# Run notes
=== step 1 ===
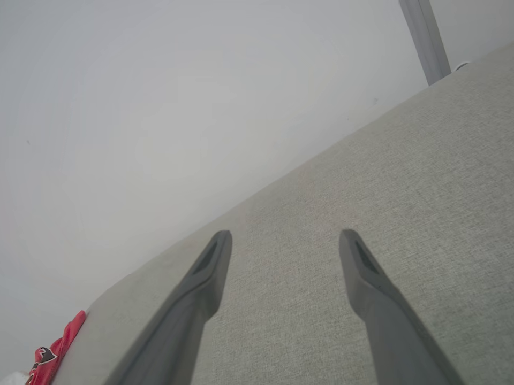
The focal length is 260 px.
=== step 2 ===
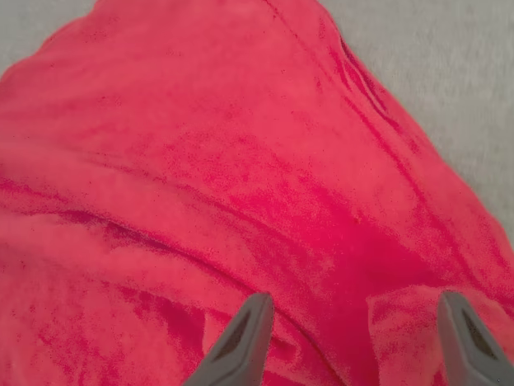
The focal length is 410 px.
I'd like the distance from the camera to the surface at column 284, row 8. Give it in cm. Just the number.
21.5
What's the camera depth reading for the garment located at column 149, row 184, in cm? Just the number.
20.3
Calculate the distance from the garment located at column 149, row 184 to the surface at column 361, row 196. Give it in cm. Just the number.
10.1
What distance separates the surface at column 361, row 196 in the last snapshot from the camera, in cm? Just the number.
15.9
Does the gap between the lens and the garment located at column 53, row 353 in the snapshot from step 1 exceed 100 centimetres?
No
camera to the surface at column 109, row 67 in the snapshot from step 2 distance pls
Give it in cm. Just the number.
25.2
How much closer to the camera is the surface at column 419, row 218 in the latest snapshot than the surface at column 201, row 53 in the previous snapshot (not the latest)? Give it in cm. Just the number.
35.1
